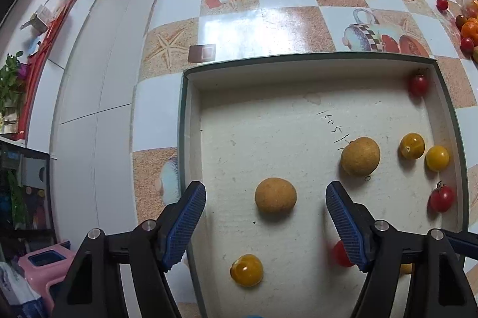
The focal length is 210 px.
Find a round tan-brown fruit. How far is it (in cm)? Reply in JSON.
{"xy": [275, 194], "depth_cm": 11.8}
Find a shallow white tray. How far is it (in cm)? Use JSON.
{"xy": [256, 119], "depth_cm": 14.9}
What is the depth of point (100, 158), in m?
0.730
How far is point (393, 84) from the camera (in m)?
0.153
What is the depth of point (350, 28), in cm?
17.4
